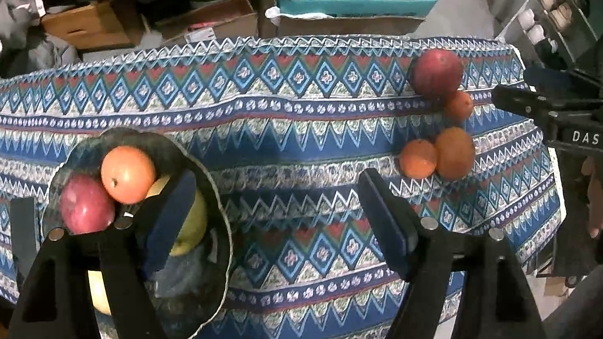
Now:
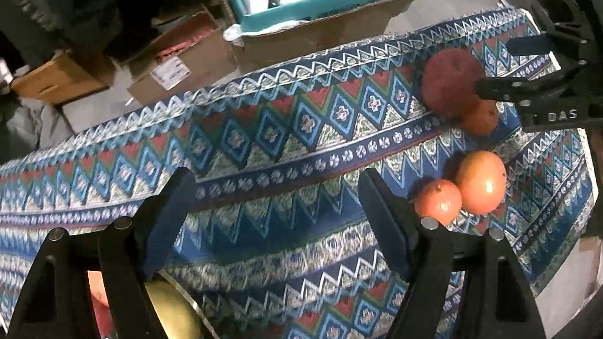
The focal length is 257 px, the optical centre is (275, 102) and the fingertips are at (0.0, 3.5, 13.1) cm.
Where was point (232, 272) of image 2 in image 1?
[249, 173]
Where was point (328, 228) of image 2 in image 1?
[330, 157]
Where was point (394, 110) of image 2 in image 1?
[391, 85]
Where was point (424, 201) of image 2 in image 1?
[406, 155]
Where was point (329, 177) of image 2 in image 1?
[336, 119]
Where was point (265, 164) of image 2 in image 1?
[291, 97]
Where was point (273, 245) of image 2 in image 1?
[286, 159]
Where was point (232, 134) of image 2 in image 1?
[271, 69]
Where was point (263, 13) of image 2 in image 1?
[302, 0]
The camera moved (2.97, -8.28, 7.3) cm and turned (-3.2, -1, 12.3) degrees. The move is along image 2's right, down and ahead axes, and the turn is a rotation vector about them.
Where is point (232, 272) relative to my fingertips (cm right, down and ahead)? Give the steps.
Same point in image 1: (249, 173)
Lens distortion: too large to triangulate
Depth ≈ 17.9 cm
Right of the camera ≈ -3.6 cm
Down from the camera ≈ 14.3 cm
From the fingertips = (right, down, depth) - fingertips = (-3.6, 14.3, 17.9) - (0.0, 3.5, 13.1) = (-3.6, 10.8, 4.8) cm
Between the fingers? no
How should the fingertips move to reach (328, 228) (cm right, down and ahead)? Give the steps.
Same point in image 1: (330, 157)
Lens distortion: too large to triangulate
Depth ≈ 20.8 cm
Right of the camera ≈ 4.8 cm
Down from the camera ≈ 11.4 cm
From the fingertips = (right, down, depth) - fingertips = (4.8, 11.4, 20.8) - (0.0, 3.5, 13.1) = (4.8, 7.9, 7.7) cm
Between the fingers? no
